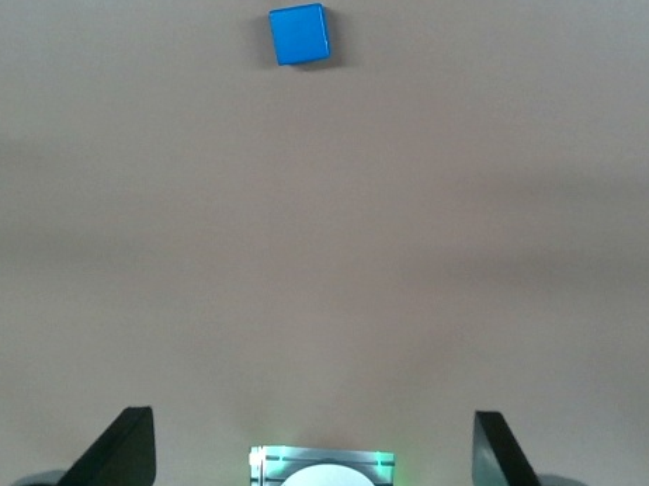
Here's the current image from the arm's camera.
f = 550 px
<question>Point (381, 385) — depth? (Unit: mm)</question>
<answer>703 mm</answer>
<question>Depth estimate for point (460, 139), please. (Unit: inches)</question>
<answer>23 in</answer>
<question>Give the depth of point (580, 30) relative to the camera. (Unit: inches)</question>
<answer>21 in</answer>
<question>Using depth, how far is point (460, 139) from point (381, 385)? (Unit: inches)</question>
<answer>13 in</answer>
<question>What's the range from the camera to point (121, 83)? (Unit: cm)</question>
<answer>58 cm</answer>
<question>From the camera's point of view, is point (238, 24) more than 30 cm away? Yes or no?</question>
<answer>Yes</answer>
